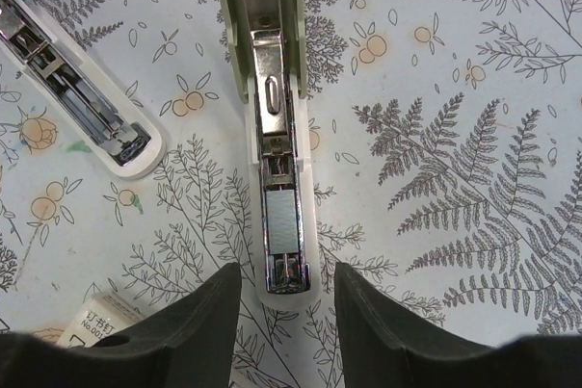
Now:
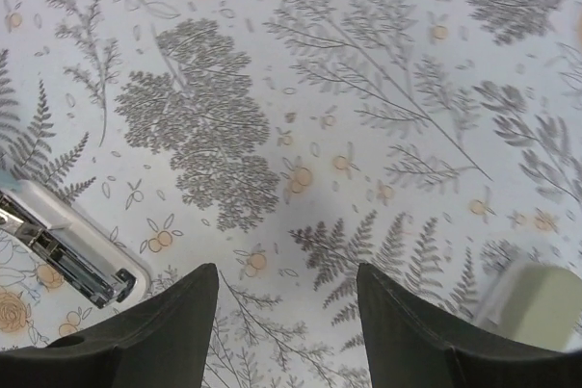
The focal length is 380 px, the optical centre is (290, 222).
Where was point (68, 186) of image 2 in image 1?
[88, 29]
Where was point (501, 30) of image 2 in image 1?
out of view
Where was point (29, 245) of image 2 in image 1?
[25, 60]
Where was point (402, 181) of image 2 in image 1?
[496, 63]
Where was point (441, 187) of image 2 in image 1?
[545, 74]
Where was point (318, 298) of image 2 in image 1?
[382, 196]
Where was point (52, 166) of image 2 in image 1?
[73, 4]
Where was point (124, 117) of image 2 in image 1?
out of view
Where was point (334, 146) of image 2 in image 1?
[417, 16]
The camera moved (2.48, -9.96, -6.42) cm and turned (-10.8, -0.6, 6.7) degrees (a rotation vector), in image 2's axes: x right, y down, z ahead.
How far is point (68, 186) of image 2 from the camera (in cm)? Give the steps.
Match in image 1: (88, 29)
Lens distortion: small
With the camera's turn undone = (88, 29) rotated by (10.8, 0.6, -6.7) degrees = (41, -41)
Shift in y = -41 - 186 = -227 px
Pixels from centre = -41 - 222 = -263 px
Depth = (focal length · move down - pixels from centre · move ahead) / shift = (380 · (-9.96) - (-263) · (-6.42)) / (-227) = (-3784.8 - 1688.46) / (-227) = -5473.26 / (-227) = 24.1 cm
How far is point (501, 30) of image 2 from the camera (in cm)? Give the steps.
Match in image 1: out of view, so can't triangulate
Depth by eye ≈ 22.2 cm
